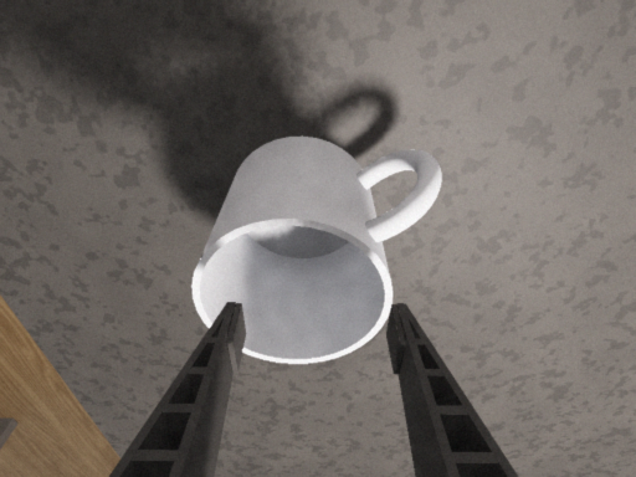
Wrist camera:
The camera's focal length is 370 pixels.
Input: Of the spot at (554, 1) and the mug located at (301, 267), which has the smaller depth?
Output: The spot at (554, 1)
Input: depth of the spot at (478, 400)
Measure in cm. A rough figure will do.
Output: Roughly 35 cm
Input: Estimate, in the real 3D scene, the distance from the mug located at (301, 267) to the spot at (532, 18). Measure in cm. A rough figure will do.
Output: Roughly 18 cm
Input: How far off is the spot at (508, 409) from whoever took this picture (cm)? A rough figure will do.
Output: Roughly 36 cm
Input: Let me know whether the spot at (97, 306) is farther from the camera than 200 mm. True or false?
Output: True
